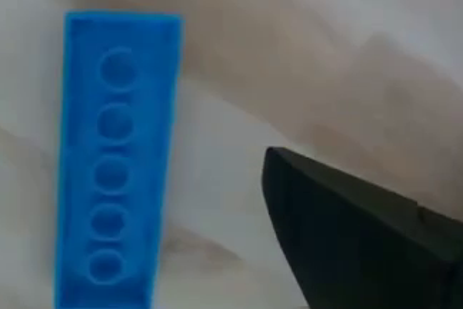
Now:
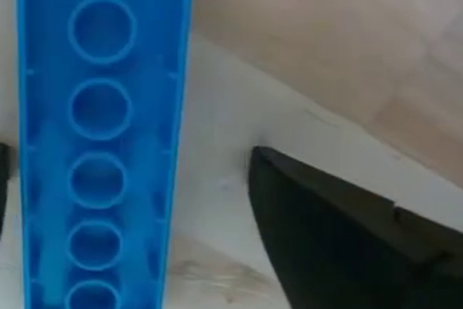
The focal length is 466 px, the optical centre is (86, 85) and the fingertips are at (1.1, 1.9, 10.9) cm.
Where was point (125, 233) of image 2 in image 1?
[130, 214]
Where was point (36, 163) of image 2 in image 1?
[70, 162]
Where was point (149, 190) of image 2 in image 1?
[147, 184]
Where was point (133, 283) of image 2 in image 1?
[135, 253]
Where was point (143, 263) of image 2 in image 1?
[142, 238]
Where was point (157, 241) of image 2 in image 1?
[152, 221]
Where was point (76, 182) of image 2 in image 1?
[97, 175]
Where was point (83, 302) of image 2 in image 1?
[96, 267]
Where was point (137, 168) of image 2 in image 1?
[139, 167]
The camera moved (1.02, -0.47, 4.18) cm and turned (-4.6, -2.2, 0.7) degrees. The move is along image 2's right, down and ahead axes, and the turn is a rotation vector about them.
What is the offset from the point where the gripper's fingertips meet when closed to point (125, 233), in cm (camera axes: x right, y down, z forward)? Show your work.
Match in image 1: (130, 214)
Lens distortion: small
Without the rotation = (130, 214) rotated by (4.6, 2.2, -0.7) degrees = (148, 174)
Disparity in y = 174 - 233 = -59 px
Pixels from centre = 174 - 85 = 89 px
Depth = (focal length × move down - pixels from centre × move ahead) / disparity = (466 × (-0.47) - 89 × 4.18) / (-59) = (-219.02 - 372.02) / (-59) = -591.04 / (-59) = 10.0 cm
Right of the camera = (x - centre x) × depth / focal length = (125 - 86) × 10.0 / 466 = 0.8 cm
Down from the camera = (y - centre y) × depth / focal length = (233 - 85) × 10.0 / 466 = 3.2 cm
From the fingertips = (right, down, depth) - fingertips = (0.8, 3.2, 10.0) - (1.1, 1.9, 10.9) = (-0.3, 1.3, -0.9) cm
Between the fingers? yes
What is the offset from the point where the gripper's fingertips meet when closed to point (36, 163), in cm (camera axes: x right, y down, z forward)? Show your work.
Match in image 1: (70, 162)
Lens distortion: small
Without the rotation = (70, 162) rotated by (4.6, 2.2, -0.7) degrees = (89, 124)
Disparity in x = 89 - 36 = 53 px
Pixels from centre = 89 - 86 = 3 px
Depth = (focal length × move right - pixels from centre × move ahead) / disparity = (466 × 1.02 - 3 × 4.18) / 53 = (475.32 - 12.54) / 53 = 462.78 / 53 = 8.7 cm
Right of the camera = (x - centre x) × depth / focal length = (36 - 86) × 8.7 / 466 = -0.9 cm
Down from the camera = (y - centre y) × depth / focal length = (163 - 85) × 8.7 / 466 = 1.5 cm
From the fingertips = (right, down, depth) - fingertips = (-0.9, 1.5, 8.7) - (1.1, 1.9, 10.9) = (-2.0, -0.4, -2.2) cm
Between the fingers? maybe
